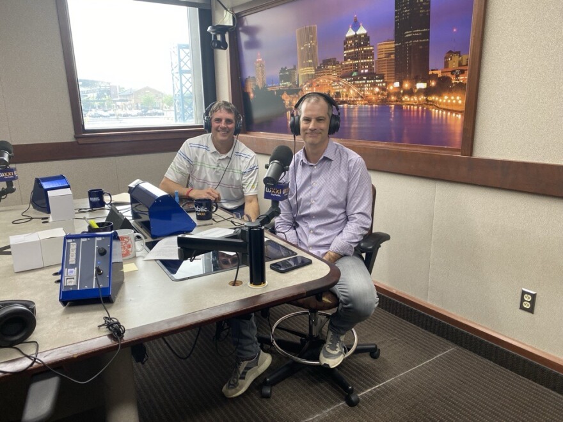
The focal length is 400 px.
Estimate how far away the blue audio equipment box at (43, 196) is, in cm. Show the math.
Opposite edges: (33, 187), (70, 187)
True span across the view: about 20.2 cm
Apparent span = 70 - 33 = 37 px
Depth = focal length * true span / apparent span = 400 * 20.2 / 37 = 218.4 cm
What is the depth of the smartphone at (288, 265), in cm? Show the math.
Opposite edges: (272, 270), (308, 258)
True span across the view: about 13.0 cm
Apparent span = sqrt((308 - 272)^2 + (270 - 258)^2) = 38 px
Depth = focal length * true span / apparent span = 400 * 13.0 / 38 = 136.8 cm
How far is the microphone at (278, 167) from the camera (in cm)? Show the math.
Opposite edges: (287, 146), (268, 184)
True span across the view: about 15.9 cm
Apparent span = sqrt((287 - 268)^2 + (184 - 146)^2) = 42 px
Depth = focal length * true span / apparent span = 400 * 15.9 / 42 = 151.4 cm
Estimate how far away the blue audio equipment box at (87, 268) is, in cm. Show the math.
Opposite edges: (91, 232), (91, 303)
True span across the view: about 20.5 cm
Apparent span = 303 - 232 = 71 px
Depth = focal length * true span / apparent span = 400 * 20.5 / 71 = 115.5 cm
